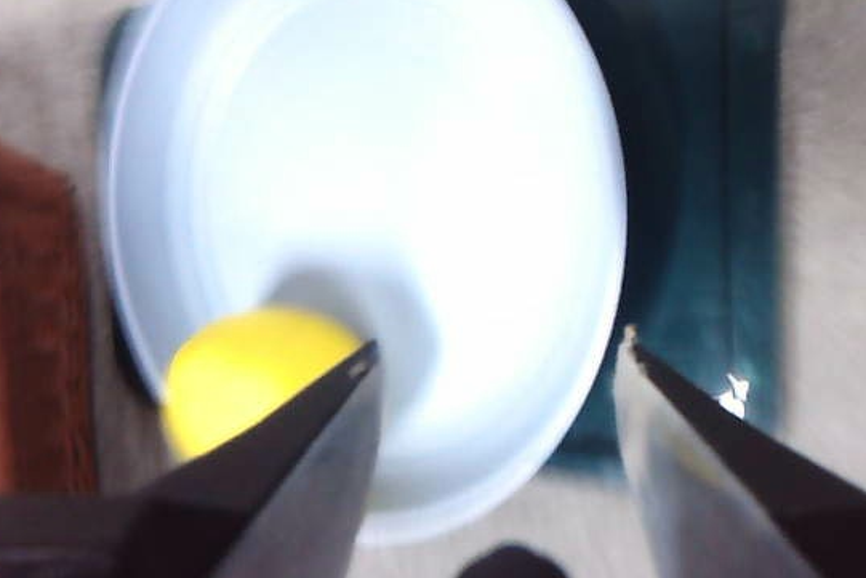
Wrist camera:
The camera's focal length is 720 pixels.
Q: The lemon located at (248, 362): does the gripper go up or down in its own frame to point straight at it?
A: Down.
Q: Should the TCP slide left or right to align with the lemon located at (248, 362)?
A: Left.
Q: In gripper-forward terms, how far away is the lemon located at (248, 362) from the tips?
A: Approximately 7.1 centimeters.
